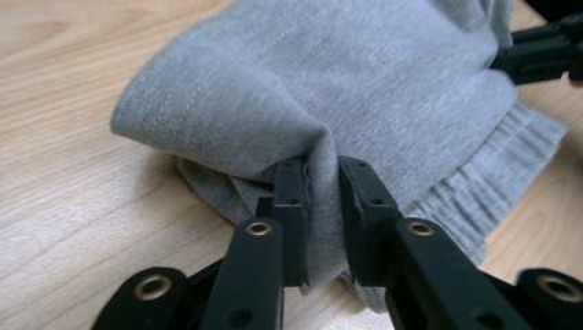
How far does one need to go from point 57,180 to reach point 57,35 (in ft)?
0.245

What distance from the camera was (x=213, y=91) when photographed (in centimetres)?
9.5

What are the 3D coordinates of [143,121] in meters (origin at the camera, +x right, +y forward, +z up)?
(-0.041, 0.082, 0.012)

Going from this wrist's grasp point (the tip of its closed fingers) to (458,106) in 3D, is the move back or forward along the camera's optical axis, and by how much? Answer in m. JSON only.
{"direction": "forward", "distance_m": 0.026}

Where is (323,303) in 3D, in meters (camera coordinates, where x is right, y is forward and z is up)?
(0.013, 0.121, -0.056)

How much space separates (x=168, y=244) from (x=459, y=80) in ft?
0.496

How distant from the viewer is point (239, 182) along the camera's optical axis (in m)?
0.098

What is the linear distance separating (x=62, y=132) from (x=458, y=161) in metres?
0.163

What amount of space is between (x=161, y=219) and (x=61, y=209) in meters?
0.034

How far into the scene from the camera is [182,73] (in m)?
0.084

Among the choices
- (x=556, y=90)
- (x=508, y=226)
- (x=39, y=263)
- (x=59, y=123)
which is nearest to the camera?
(x=39, y=263)

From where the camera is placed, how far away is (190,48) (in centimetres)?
8.7

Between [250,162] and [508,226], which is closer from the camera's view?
[250,162]

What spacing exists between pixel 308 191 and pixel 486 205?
87mm

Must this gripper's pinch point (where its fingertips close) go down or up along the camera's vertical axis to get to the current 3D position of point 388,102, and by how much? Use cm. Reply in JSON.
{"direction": "up", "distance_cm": 3.4}

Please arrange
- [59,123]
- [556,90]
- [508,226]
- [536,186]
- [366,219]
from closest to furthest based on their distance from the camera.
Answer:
[366,219] < [59,123] < [508,226] < [536,186] < [556,90]

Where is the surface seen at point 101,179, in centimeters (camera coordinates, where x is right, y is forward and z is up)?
(-7.4, 11.5, -0.5)

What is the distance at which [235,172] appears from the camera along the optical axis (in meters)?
0.093

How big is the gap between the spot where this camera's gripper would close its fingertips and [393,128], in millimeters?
41

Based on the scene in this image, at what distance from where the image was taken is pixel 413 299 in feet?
0.215

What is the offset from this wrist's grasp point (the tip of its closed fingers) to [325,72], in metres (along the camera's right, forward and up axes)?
(0.004, 0.009, 0.046)

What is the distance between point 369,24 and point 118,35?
122mm

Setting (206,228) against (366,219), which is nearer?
(366,219)

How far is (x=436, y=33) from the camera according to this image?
0.494ft

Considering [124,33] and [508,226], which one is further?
[508,226]

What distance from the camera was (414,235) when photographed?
0.216 feet

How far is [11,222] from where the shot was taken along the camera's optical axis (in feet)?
0.328
